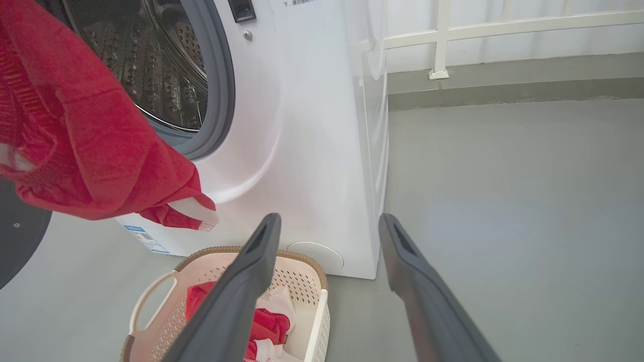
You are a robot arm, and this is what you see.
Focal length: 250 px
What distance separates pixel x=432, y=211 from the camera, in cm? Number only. 54
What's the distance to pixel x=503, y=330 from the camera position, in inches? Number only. 14
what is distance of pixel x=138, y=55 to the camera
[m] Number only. 0.50
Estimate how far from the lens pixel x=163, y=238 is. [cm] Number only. 52
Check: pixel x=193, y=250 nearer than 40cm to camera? no
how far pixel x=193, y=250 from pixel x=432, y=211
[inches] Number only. 21
